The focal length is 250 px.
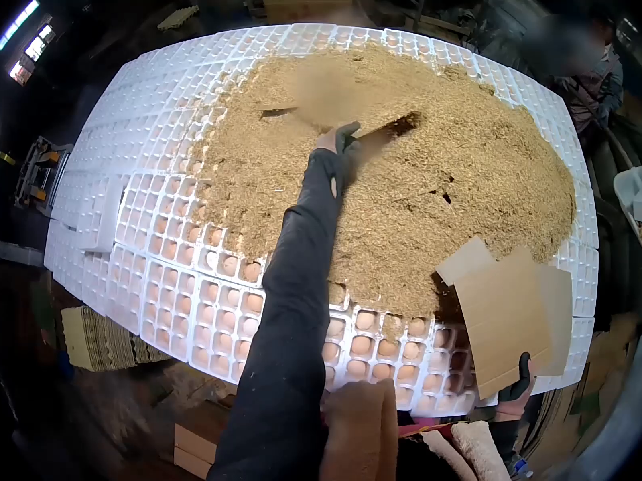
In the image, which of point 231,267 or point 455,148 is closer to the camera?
point 455,148

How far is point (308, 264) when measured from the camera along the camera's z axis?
12.46 inches

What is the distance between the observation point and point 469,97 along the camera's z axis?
0.473 m

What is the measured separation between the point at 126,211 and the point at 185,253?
29.9cm

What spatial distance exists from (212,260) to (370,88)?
1.889ft

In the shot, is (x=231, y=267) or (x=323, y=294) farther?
(x=231, y=267)

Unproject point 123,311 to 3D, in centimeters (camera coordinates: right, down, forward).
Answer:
(-59.8, 22.2, 54.6)

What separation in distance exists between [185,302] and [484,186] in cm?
75.9

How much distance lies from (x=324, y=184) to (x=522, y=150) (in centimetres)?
51.6

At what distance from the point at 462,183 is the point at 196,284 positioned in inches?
25.22

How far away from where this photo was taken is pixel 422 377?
462mm

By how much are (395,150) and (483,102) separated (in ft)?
1.081

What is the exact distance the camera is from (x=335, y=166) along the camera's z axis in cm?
37.6

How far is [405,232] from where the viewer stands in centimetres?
47.8

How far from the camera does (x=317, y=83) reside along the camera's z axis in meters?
0.566

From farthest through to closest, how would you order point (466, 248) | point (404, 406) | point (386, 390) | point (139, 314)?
point (139, 314) → point (404, 406) → point (466, 248) → point (386, 390)

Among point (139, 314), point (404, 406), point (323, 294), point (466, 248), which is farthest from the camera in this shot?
point (139, 314)

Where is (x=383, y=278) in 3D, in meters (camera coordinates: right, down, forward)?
(0.131, 0.080, 0.501)

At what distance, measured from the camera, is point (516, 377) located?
0.973 ft

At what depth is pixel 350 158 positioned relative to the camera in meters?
0.422

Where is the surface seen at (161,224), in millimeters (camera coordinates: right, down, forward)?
(-475, -45, 620)

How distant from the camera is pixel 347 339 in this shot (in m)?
0.493

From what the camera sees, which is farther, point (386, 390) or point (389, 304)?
point (389, 304)
